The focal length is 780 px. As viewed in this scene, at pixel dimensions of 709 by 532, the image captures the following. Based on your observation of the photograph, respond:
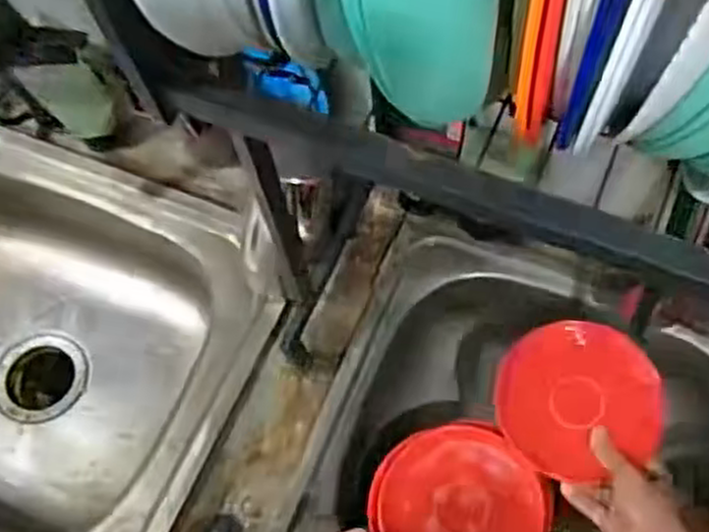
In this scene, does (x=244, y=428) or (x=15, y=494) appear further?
(x=15, y=494)

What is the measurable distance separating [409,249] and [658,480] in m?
0.346

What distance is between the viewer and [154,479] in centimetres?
76.7

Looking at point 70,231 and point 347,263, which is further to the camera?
point 70,231

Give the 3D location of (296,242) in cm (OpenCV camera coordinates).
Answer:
(-5.3, -2.2, 73.4)

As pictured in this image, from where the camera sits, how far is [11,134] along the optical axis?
2.974 ft

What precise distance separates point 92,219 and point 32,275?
105 mm

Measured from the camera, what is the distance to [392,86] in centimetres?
29.8

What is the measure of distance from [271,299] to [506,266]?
0.253 meters

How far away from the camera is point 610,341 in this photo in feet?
2.328

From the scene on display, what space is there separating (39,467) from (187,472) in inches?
9.48

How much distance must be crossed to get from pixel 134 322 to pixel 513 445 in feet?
1.756

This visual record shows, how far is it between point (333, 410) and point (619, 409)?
0.900 feet

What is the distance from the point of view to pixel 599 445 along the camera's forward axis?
694 mm

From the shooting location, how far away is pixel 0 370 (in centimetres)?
97.7

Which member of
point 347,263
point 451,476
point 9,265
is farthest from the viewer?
point 9,265

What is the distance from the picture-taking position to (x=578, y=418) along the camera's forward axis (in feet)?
2.380

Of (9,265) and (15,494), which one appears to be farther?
(9,265)

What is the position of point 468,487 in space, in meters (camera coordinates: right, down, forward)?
(0.112, 0.217, 0.743)

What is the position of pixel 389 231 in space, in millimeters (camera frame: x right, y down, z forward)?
(39, -37, 838)

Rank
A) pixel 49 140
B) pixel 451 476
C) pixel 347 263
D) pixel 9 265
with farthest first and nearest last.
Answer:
1. pixel 9 265
2. pixel 49 140
3. pixel 347 263
4. pixel 451 476

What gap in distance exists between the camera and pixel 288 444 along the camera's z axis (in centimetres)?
76.6

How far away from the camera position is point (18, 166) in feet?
2.965
